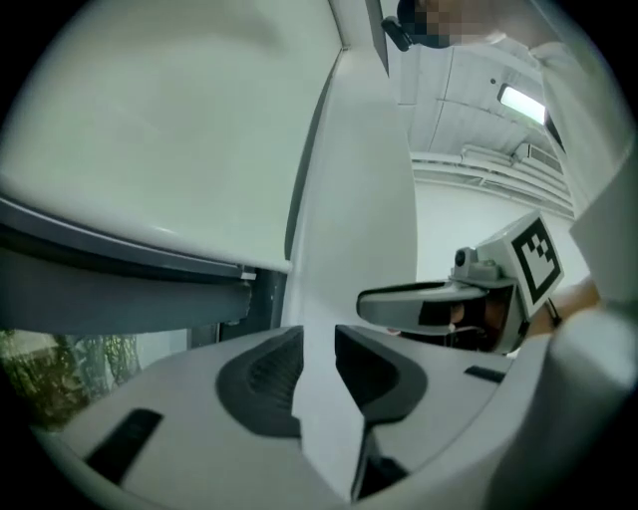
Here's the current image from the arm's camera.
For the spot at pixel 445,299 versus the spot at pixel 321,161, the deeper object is the spot at pixel 321,161.
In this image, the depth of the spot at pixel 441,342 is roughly 124 millimeters.
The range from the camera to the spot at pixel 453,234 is 1470 millimeters.
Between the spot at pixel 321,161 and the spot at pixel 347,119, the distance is 175 millimeters.
